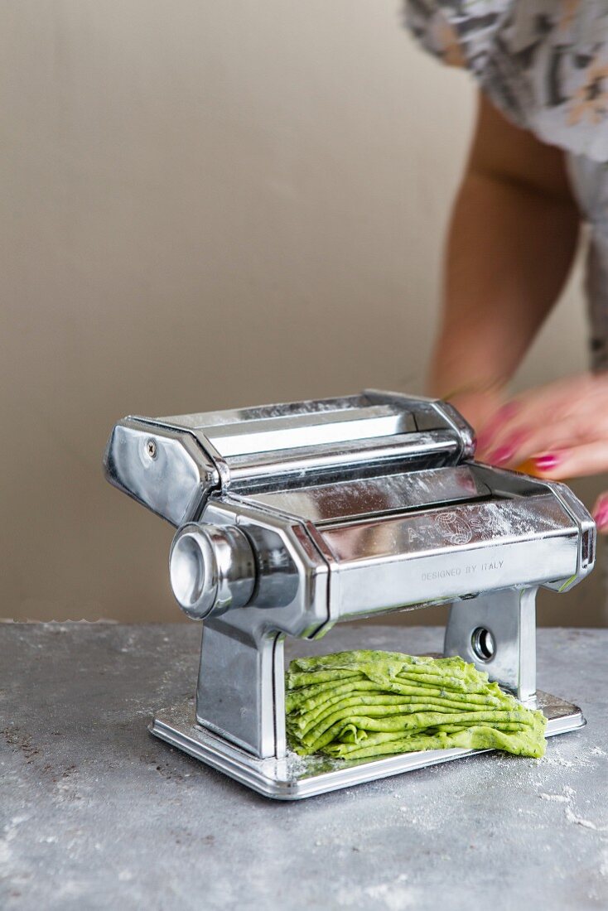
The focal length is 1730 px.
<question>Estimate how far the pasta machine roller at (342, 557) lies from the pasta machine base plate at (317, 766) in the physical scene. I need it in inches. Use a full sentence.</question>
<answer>The direct distance between the pasta machine base plate at (317, 766) and the pasta machine roller at (342, 557) works out to 4.1 inches.</answer>
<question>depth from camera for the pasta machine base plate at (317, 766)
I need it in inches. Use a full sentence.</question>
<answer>The camera is separated from the pasta machine base plate at (317, 766) by 31.0 inches.</answer>
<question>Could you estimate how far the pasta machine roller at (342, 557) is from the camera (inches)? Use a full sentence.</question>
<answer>The range from the camera to the pasta machine roller at (342, 557) is 29.6 inches.</answer>
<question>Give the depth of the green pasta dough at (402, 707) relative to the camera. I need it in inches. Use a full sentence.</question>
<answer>In camera coordinates, the green pasta dough at (402, 707) has a depth of 31.6 inches.</answer>
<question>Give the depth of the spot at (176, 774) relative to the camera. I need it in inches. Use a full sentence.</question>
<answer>The estimated depth of the spot at (176, 774) from the camera is 31.5 inches.</answer>
